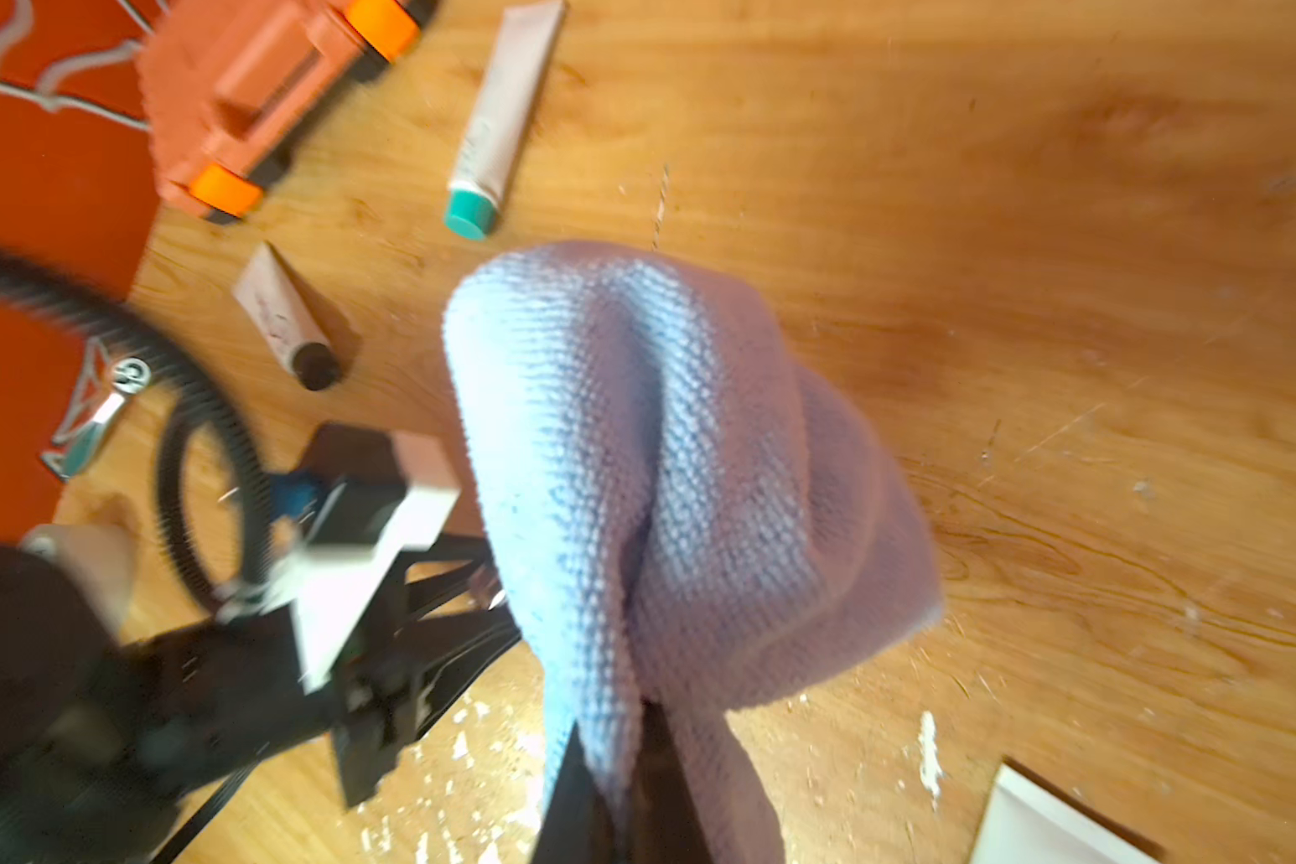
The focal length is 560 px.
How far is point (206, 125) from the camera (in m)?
0.439
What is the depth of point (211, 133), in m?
0.435
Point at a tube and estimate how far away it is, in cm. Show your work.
Pixel: (501, 110)
Opposite edges: (460, 235), (537, 2)
Apparent size = sqrt((537 - 460)^2 + (235 - 2)^2) = 245 px
Physical size ≈ 16.7 cm
Distance = focal length * physical size / apparent size = 560 * 16.7 / 245 = 38.2 cm
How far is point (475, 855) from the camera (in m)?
0.300
